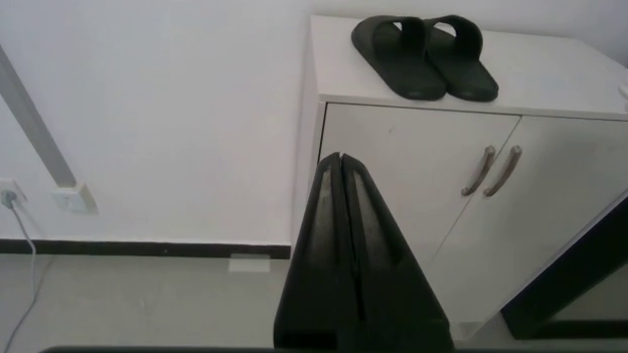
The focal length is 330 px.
point x=41, y=50 distance from viewpoint (metres): 0.644
which nearer point x=565, y=118 vs point x=41, y=202: point x=565, y=118
point x=52, y=315 camera depth (metres): 0.930
